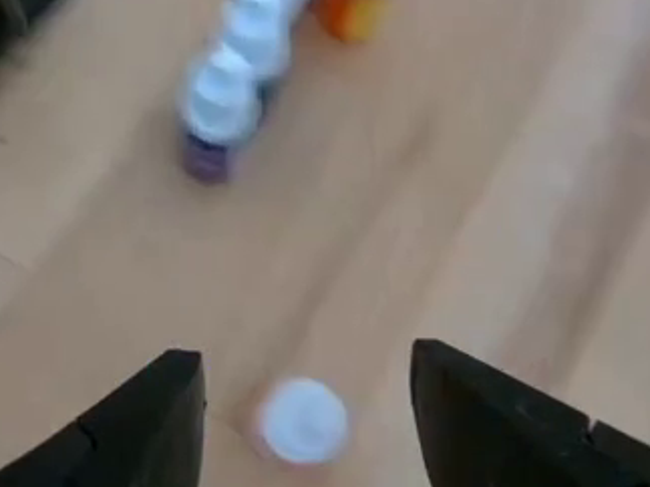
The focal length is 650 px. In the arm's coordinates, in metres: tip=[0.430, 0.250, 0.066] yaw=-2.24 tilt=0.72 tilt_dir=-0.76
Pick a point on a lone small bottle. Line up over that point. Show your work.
Lone small bottle: pixel (302, 421)
Where the gripper would land: (285, 390)
Gap right in the picture ≈ 0.004 m
Gap up in the picture ≈ -0.006 m
Picture right, in the arm's axes = (cos(yaw), sin(yaw)) = (cos(-2.24), sin(-2.24)) = (-0.620, -0.784)
Picture up, in the arm's axes = (-sin(yaw), cos(yaw)) = (0.784, -0.620)
Move = gap right × picture right + gap up × picture up = 0.004 × (-0.620, -0.784) + (-0.006) × (0.784, -0.620) = (-0.007, 0.001) m
New position = tip + move = (0.430, 0.250) + (-0.007, 0.001) = (0.423, 0.251) m
Length of the move = √((-0.007)² + 0.001²) = 0.007 m
Already lined up (within 0.02 m)? 0.007 < 0.02, so yes
